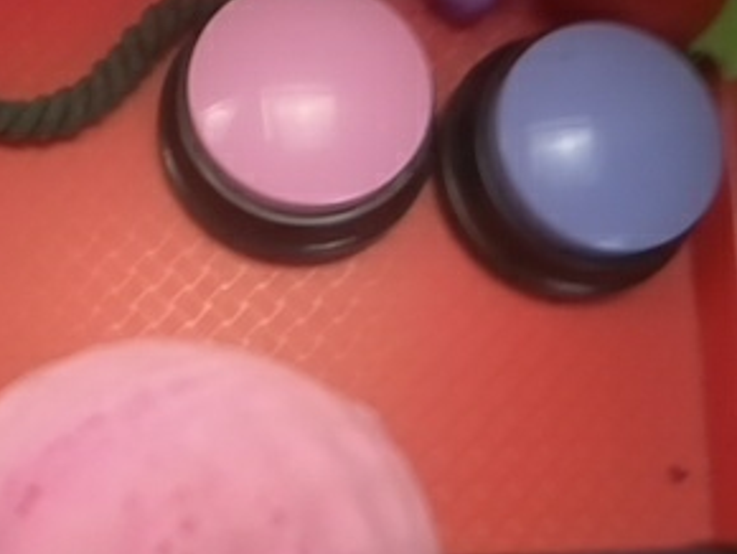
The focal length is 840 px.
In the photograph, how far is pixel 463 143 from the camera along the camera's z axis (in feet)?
0.88

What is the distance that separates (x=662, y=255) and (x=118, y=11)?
0.611 feet

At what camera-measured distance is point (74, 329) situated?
0.817 ft

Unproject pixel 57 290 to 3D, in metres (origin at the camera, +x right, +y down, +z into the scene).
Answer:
(-0.095, 0.003, 0.250)

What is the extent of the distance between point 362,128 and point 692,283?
0.13 m

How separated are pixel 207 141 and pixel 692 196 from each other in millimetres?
140

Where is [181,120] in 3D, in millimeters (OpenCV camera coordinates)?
(-53, -46, 245)

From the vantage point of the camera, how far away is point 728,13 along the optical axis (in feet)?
0.92

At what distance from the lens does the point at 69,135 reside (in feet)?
0.85

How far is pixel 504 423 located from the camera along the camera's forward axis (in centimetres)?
27.3

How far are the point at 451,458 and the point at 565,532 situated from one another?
4.3cm

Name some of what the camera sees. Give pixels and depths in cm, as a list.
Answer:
- tray [44, 263]: 25.1 cm

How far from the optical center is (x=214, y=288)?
261 millimetres

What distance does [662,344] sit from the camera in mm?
290

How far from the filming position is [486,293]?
280 millimetres
